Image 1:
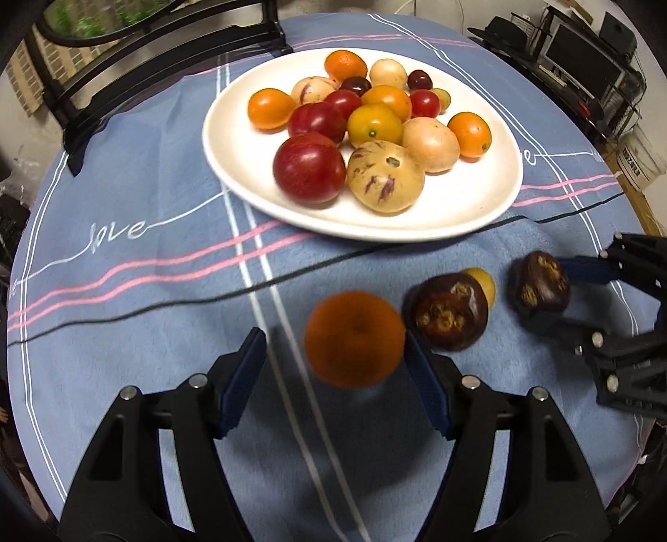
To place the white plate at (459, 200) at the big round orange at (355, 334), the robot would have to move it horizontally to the left in the image.
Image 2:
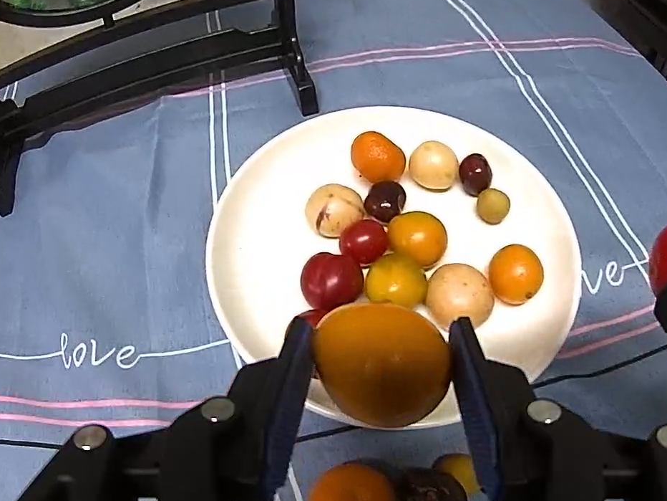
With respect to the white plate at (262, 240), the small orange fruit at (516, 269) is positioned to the right in the frame.
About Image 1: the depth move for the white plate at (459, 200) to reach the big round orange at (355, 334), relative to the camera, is closer
